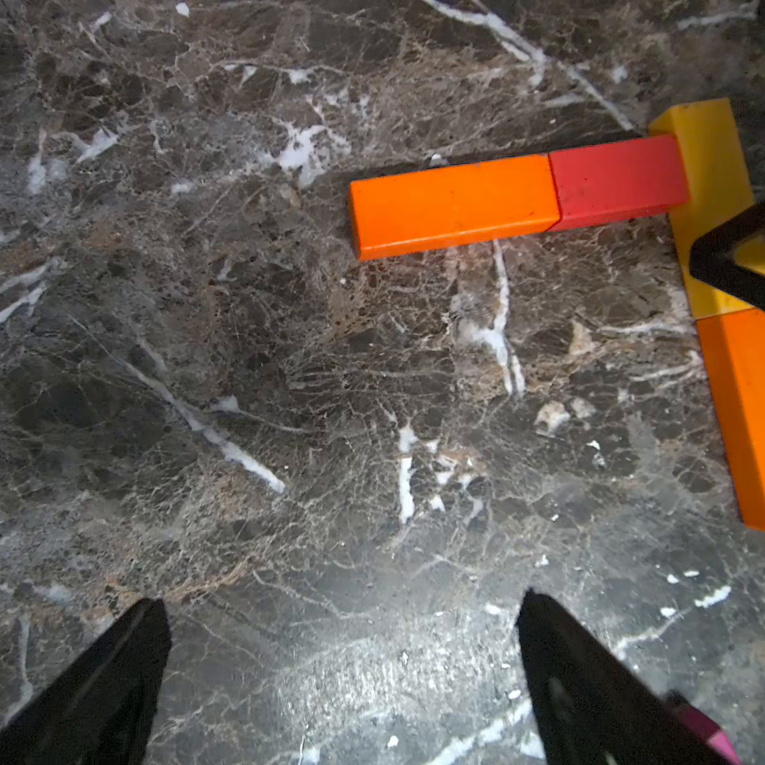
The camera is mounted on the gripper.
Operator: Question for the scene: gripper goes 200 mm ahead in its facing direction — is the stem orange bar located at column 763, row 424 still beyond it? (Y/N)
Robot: N
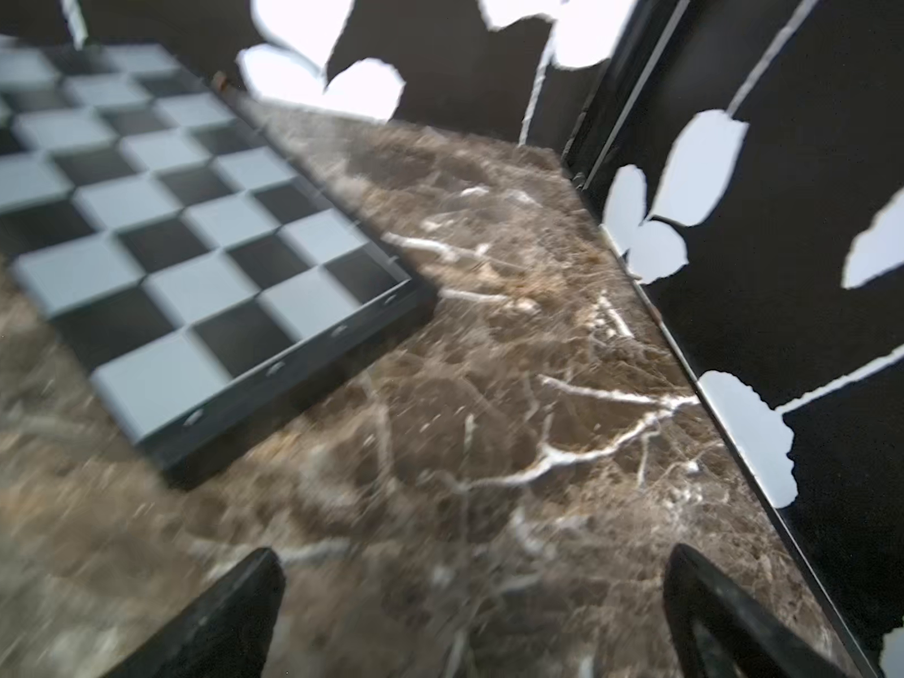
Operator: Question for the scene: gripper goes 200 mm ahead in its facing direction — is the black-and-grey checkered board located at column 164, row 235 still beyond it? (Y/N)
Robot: N
